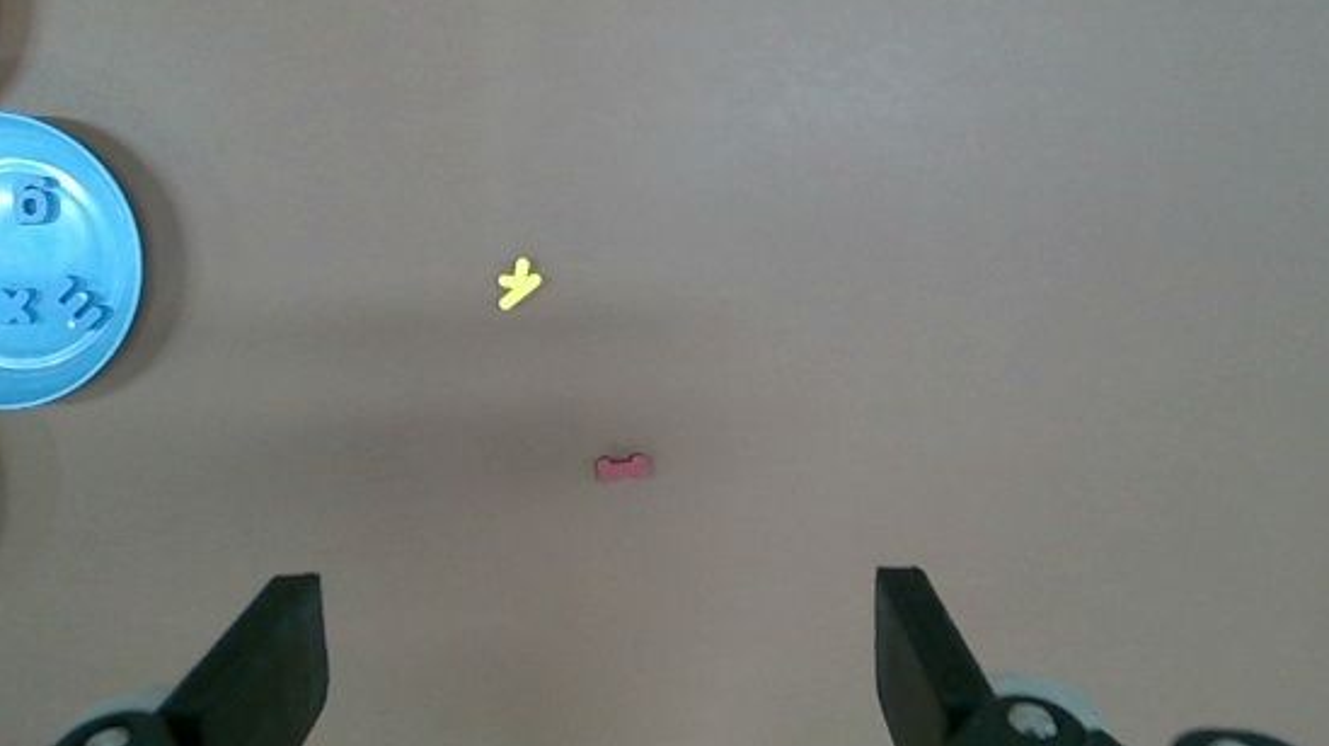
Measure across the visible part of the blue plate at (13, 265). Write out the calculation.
Physical size ≈ 19.5 cm
Edges: (12, 115), (12, 408)
Apparent size = 408 - 115 = 293 px
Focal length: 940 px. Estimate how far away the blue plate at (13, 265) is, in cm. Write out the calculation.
Depth = focal length × physical size / apparent size = 940 × 19.5 / 293 = 62.6 cm
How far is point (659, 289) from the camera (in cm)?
63.4
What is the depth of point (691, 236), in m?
0.63
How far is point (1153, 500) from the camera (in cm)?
64.2
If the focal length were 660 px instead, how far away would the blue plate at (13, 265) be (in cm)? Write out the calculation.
Depth = focal length × physical size / apparent size = 660 × 19.5 / 293 = 43.9 cm
